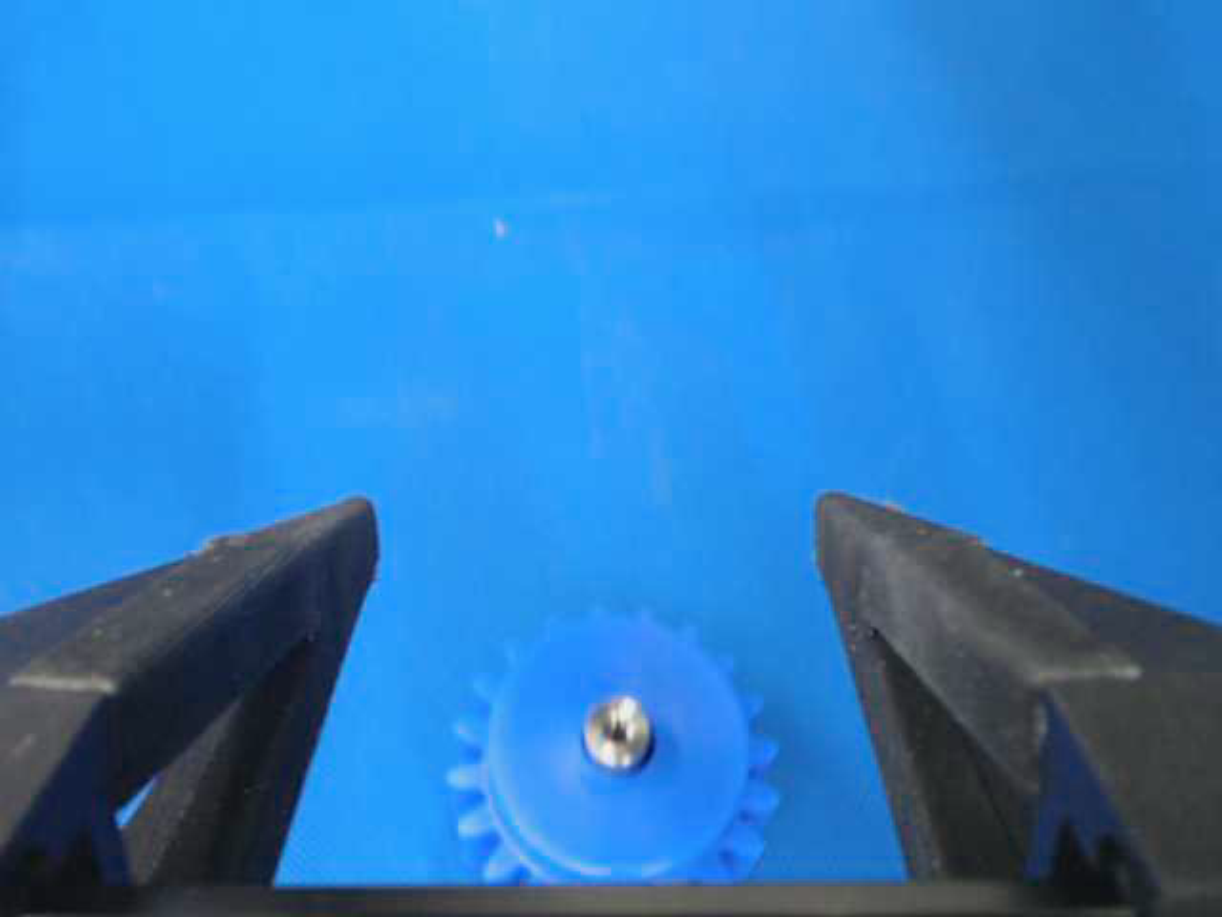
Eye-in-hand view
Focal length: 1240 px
<question>Say how far the shaft seen at (615, 730) is from the gear seen at (571, 801). Report lengths in cm. Leave out the unit.</question>
<answer>1.5</answer>
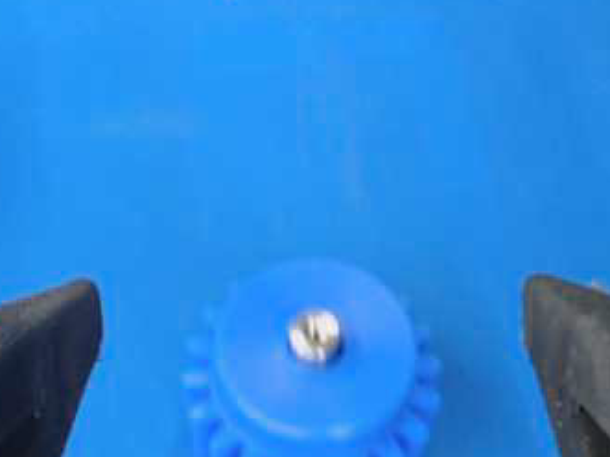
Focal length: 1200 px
<question>Say how far the tiny silver-grey metal shaft seen at (312, 334) is from the blue cloth-covered desk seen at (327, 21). Report lengths in cm. Leave out the unit.</question>
<answer>14.4</answer>
